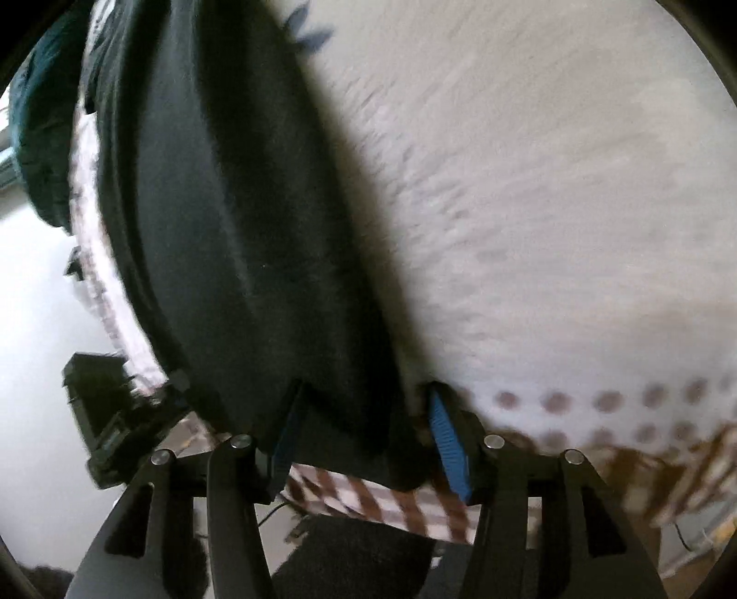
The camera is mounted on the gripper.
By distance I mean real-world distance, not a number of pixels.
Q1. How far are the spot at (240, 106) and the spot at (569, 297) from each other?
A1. about 13.0 cm

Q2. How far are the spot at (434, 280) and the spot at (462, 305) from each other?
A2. about 1.2 cm

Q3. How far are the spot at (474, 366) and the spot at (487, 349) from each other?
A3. about 0.9 cm

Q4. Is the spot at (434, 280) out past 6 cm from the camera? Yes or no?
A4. yes

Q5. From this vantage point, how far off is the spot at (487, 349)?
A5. about 8.9 cm

